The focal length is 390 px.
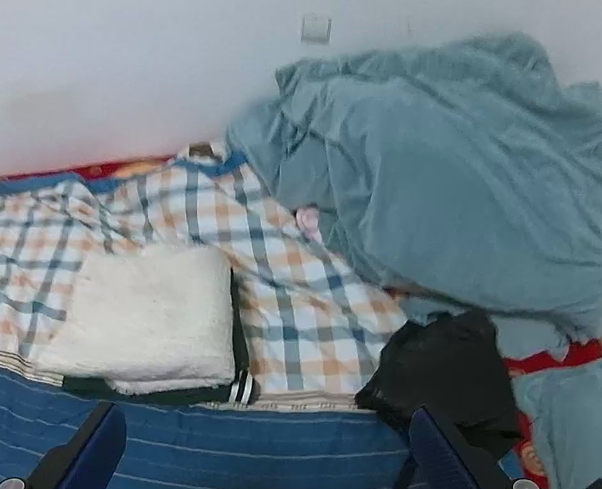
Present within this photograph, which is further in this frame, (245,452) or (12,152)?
(12,152)

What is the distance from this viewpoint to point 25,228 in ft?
2.88

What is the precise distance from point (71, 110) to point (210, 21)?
47.5cm

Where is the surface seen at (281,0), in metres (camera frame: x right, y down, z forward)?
(-0.035, -0.641, 0.894)

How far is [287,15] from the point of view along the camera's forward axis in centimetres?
92.7

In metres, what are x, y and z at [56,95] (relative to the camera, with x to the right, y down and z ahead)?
(-0.686, -0.460, 0.934)

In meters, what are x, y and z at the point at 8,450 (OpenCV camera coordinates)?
(-0.522, 0.353, 0.492)

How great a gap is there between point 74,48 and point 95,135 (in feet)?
0.94

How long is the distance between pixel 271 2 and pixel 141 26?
13.37 inches

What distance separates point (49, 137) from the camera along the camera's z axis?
1.01 meters

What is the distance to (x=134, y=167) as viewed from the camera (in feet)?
3.65

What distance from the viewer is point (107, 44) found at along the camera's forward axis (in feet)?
2.88

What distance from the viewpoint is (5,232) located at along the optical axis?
86.0 centimetres

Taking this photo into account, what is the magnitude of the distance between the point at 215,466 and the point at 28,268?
0.65 m

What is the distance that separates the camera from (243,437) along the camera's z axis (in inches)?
23.46

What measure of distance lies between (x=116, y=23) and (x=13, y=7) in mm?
322

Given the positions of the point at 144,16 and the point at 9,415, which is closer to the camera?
the point at 9,415

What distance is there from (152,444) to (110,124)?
899 millimetres

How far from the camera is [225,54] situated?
3.204 ft

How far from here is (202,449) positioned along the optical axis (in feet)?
1.86
